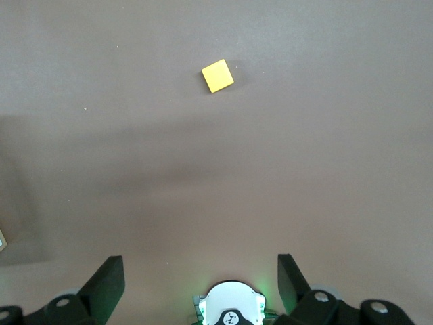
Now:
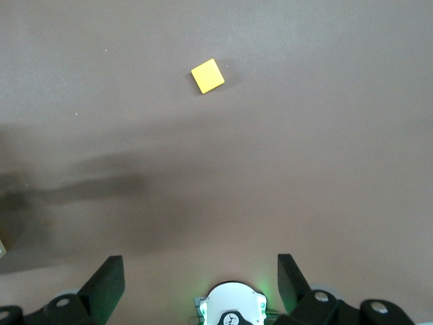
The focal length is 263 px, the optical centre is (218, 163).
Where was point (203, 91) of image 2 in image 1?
[212, 91]
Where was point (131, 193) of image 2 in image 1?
[136, 189]
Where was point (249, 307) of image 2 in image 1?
[249, 306]
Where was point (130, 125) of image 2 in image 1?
[138, 122]
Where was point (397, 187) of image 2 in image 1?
[397, 191]
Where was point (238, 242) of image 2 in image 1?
[240, 241]
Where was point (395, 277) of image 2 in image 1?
[392, 280]
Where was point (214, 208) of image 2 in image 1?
[217, 206]
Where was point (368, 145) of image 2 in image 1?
[371, 149]
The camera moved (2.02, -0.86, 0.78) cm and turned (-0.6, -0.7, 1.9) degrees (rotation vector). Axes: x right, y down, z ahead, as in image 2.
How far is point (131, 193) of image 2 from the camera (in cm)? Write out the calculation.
In image 1: (136, 189)
Lens distortion: small
With the camera's turn undone = (136, 189) rotated by (0.6, 0.7, -1.9) degrees = (140, 189)
Shift in x = 140 - 131 = 9 px, too small to triangulate
Estimated depth ≈ 63.9 cm
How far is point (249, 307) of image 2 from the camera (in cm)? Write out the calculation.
In image 1: (249, 306)
Lens distortion: small
With the camera's turn undone = (249, 306) rotated by (0.6, 0.7, -1.9) degrees = (257, 302)
Shift in x = 257 - 249 = 8 px, too small to triangulate
Estimated depth ≈ 67.8 cm
